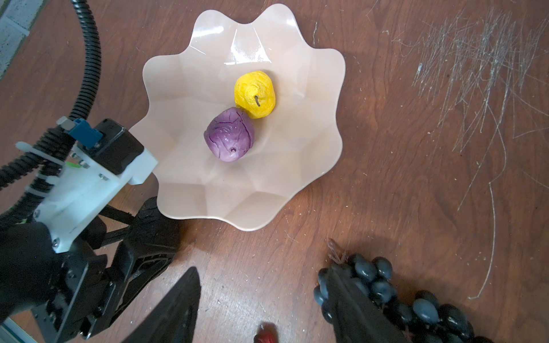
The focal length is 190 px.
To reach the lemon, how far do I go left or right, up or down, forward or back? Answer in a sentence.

Move the gripper 0.006 m to the left, 0.058 m up and 0.173 m forward.

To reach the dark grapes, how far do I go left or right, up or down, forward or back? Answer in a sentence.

Move the gripper 0.145 m to the right, 0.093 m down and 0.036 m forward.

